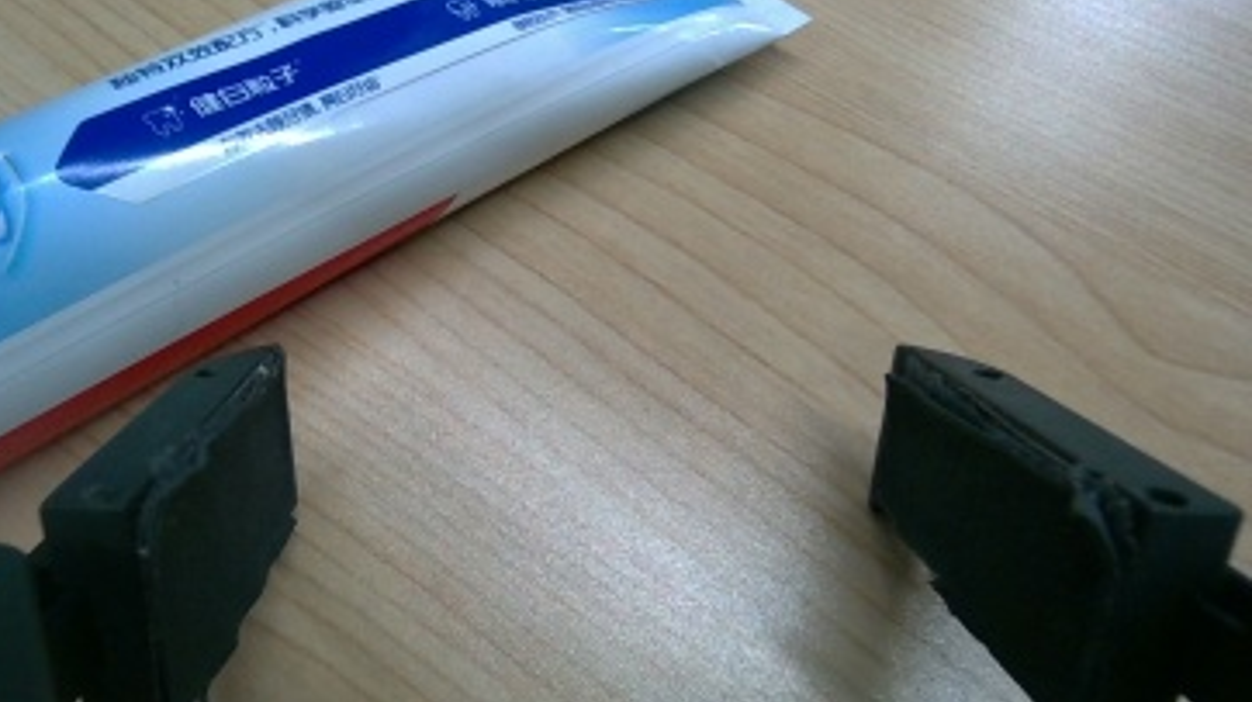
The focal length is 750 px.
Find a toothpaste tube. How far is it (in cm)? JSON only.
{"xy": [46, 261], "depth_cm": 9.0}
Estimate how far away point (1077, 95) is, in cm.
13.9
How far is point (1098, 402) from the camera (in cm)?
11.0
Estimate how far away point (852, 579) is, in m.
0.099
